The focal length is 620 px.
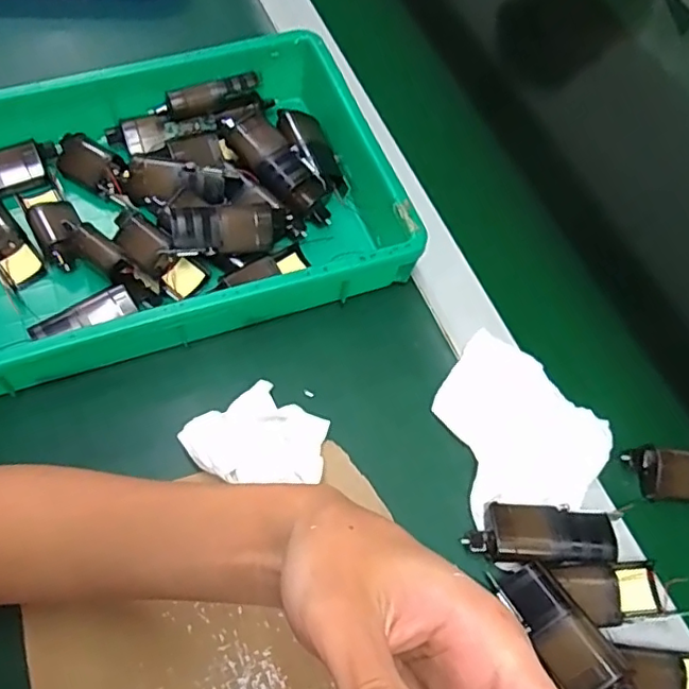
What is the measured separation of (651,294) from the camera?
1218 mm

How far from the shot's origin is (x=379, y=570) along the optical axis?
20.1cm

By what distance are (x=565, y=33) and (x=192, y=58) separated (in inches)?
41.98

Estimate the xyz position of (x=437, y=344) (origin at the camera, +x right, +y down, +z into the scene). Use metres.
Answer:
(0.070, 0.001, 0.475)

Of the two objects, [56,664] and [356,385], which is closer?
[56,664]

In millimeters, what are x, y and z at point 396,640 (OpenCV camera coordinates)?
(16, 93, 189)

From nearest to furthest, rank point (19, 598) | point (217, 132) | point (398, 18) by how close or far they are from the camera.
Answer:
point (19, 598), point (217, 132), point (398, 18)

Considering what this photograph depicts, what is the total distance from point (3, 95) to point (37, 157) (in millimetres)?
55

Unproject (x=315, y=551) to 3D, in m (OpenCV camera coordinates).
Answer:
(-0.010, 0.071, 0.208)

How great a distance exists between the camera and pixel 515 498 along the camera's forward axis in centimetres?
41.7

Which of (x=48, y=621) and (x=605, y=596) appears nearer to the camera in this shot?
(x=48, y=621)

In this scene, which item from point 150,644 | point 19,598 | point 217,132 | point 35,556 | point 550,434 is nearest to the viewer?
point 35,556

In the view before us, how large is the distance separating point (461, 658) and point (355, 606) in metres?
0.033

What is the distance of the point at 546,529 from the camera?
0.402 m

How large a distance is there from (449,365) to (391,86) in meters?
0.633

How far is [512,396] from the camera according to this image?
0.459m

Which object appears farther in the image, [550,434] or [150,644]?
[550,434]

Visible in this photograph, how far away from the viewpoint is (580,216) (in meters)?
1.103

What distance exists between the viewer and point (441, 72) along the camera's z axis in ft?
3.082

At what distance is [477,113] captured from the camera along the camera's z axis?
999mm

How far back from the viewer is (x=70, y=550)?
0.897 ft

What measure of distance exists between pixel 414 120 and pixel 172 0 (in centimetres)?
44.6

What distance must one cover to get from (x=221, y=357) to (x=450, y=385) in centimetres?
17.2
